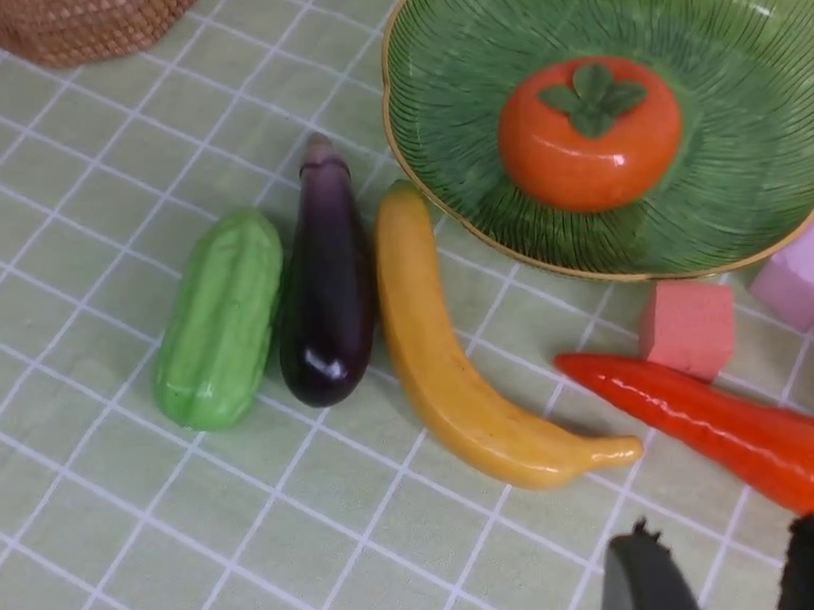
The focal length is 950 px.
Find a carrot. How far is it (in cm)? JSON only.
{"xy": [804, 463], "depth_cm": 41.4}
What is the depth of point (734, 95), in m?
0.540
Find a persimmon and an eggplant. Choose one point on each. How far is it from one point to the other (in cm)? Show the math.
Persimmon: at (593, 123), depth ≈ 45.7 cm
Eggplant: at (326, 316), depth ≈ 45.2 cm
Offset across the image ≈ 15.8 cm
Depth offset = 45.7 - 45.2 = 0.5 cm
Distance = sqrt(offset across the image^2 + depth offset^2) = sqrt(15.8^2 + 0.5^2) = 15.8 cm
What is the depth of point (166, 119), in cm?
55.4
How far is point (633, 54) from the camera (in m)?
0.556
